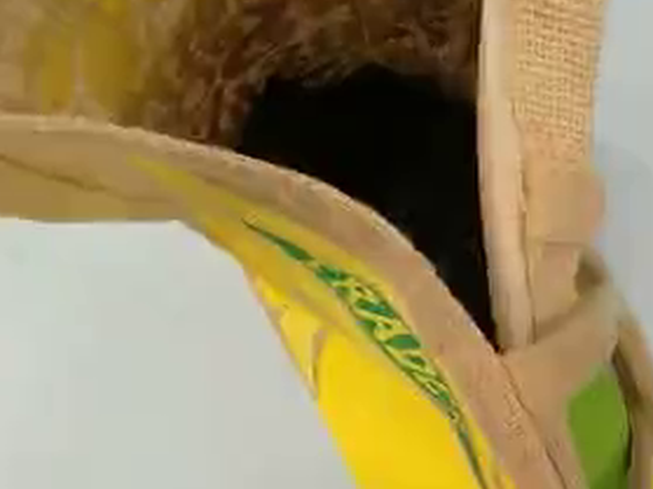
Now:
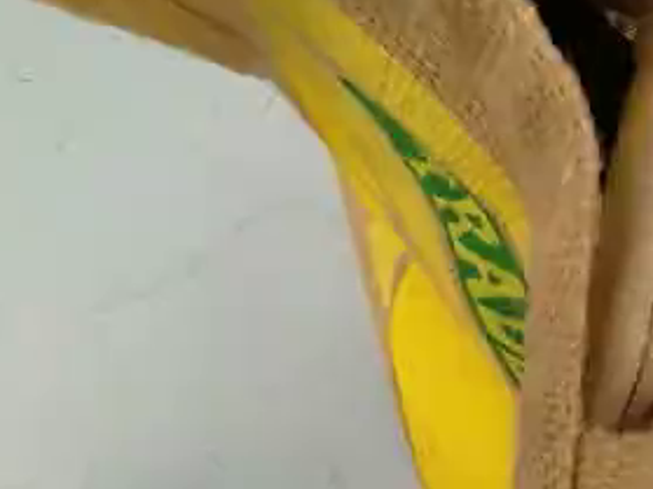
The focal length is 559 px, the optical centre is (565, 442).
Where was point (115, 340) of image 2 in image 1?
out of view
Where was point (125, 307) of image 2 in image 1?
out of view
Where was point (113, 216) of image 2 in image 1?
out of view
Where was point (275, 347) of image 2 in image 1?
out of view
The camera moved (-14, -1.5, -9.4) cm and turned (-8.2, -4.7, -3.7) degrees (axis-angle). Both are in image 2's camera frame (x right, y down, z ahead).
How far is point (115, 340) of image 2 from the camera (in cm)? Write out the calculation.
Same point in image 1: out of view, so can't triangulate
Estimated depth ≈ 50.3 cm
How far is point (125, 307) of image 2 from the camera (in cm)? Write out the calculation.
Same point in image 1: out of view, so can't triangulate
Estimated depth ≈ 49.6 cm
